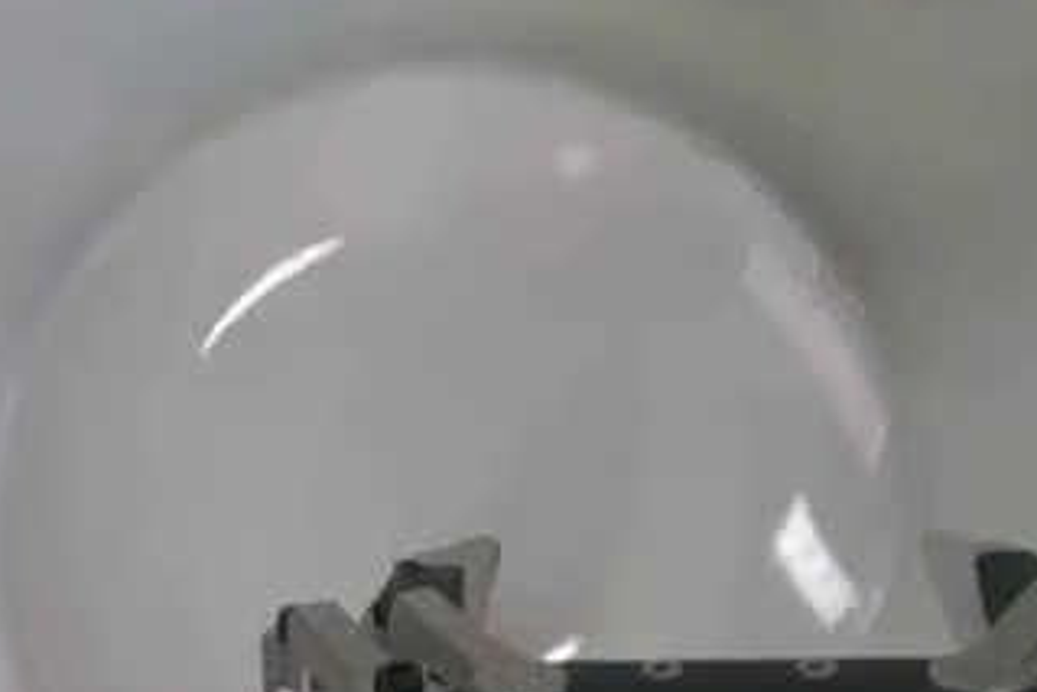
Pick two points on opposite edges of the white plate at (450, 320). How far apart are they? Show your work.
True size: about 30.3 cm
Edge pixels: (8, 614), (825, 266)
Size in pixels = sqrt((825 - 8)^2 + (614 - 266)^2) = 888 px
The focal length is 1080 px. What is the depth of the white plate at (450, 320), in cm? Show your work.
Depth = focal length * true size / size in pixels = 1080 * 30.3 / 888 = 36.9 cm
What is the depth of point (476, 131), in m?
0.368
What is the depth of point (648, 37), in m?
0.401
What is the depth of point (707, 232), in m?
0.394
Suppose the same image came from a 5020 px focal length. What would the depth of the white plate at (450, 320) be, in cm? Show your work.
Depth = focal length * true size / size in pixels = 5020 * 30.3 / 888 = 171.3 cm
